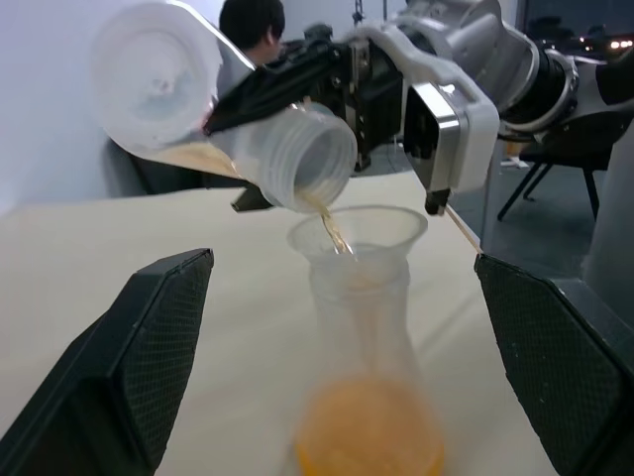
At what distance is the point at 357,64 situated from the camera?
0.17 m

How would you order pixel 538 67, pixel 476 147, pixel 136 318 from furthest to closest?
pixel 538 67 → pixel 476 147 → pixel 136 318

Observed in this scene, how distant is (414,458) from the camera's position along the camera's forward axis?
21.0cm

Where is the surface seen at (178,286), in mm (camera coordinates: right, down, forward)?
(-27, 9, 77)

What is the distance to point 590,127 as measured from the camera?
30.4cm

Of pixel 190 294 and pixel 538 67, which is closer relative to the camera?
pixel 190 294

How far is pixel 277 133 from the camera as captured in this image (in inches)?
6.61

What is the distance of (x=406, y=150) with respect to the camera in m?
0.18

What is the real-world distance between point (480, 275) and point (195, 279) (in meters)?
0.07

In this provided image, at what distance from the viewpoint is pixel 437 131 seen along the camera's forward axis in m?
0.14

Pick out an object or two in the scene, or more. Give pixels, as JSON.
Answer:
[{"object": "small see-through funnel", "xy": [359, 229]}]

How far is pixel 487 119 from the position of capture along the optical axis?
0.445ft

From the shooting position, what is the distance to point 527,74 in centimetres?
26.2

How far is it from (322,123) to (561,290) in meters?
0.12

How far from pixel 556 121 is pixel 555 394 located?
299mm

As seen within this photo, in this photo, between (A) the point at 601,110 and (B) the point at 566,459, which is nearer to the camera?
(B) the point at 566,459

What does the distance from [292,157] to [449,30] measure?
13.9 centimetres

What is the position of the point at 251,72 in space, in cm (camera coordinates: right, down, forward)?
(-2.8, -7.1, 16.4)
